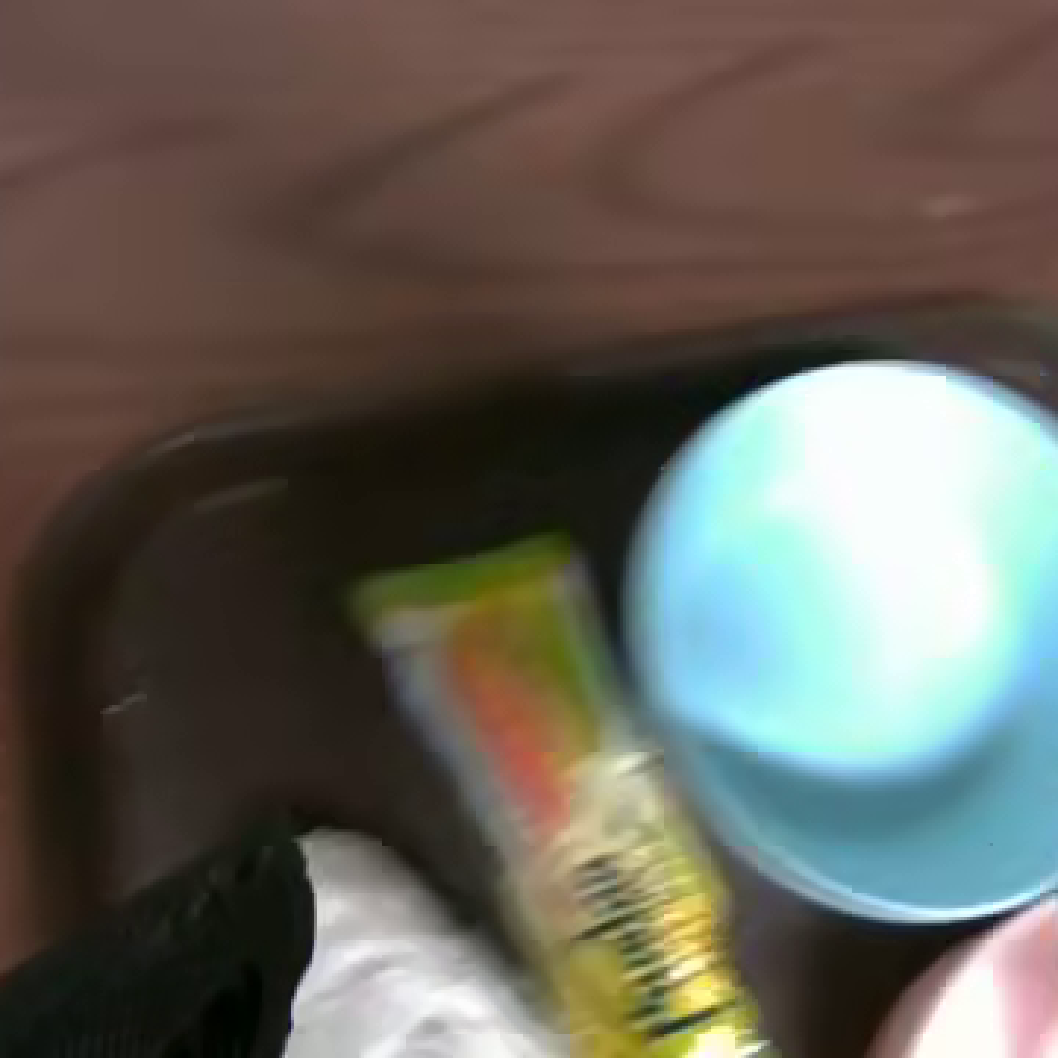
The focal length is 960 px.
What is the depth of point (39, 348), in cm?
23.8
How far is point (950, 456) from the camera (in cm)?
23.5
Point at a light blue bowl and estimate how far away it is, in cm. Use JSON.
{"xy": [909, 615], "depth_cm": 25.0}
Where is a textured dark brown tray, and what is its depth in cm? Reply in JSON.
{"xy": [204, 689], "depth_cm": 21.6}
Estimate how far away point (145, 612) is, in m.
0.219
